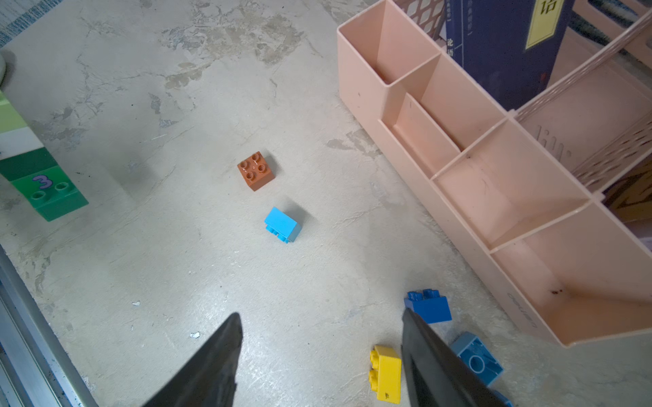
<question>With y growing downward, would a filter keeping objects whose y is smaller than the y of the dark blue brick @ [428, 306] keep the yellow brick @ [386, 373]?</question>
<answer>no</answer>
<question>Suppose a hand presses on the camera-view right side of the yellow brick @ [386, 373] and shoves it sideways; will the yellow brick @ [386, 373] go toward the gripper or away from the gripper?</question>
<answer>toward the gripper</answer>
